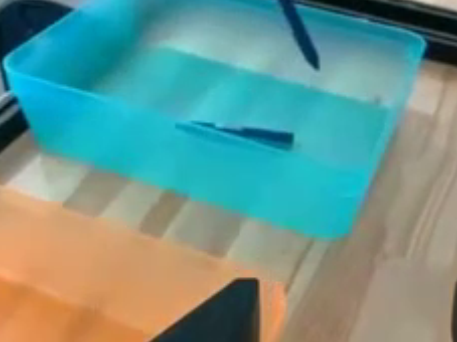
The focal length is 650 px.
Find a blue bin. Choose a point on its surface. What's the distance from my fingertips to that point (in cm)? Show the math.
Where the fingertips would meet: at (369, 313), depth ≈ 11.0 cm
Blue bin: at (172, 61), depth ≈ 56.7 cm
Ahead = object depth − fingertip depth = 56.7 − 11.0 = 45.7 cm
Right of the fingertips ≈ -12.9 cm
Down from the fingertips ≈ -13.9 cm
Straight-line distance = √(ahead² + right² + down²) = √(45.7² + (-12.9)² + (-13.9)²) = 49.5 cm
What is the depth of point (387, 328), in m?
0.375
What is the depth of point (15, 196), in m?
0.344
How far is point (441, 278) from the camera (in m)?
0.408
